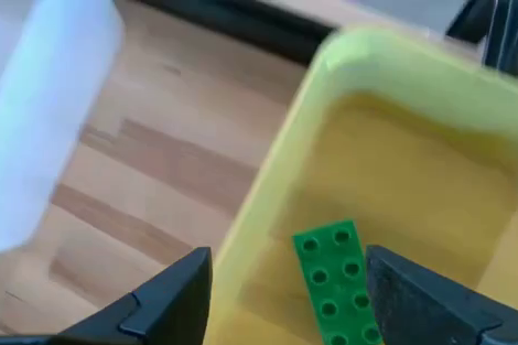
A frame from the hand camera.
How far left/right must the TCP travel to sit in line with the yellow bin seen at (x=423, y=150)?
Right: 7.9cm.
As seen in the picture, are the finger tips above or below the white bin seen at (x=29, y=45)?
Below.
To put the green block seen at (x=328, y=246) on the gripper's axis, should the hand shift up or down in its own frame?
Down.
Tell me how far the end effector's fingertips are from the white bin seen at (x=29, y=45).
Approximately 15.6cm.
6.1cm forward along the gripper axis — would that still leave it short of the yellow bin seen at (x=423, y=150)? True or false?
True.
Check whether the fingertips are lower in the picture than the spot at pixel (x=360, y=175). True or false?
True.
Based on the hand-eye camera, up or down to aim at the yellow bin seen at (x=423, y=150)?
Up.
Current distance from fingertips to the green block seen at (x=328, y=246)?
Approximately 7.1cm.
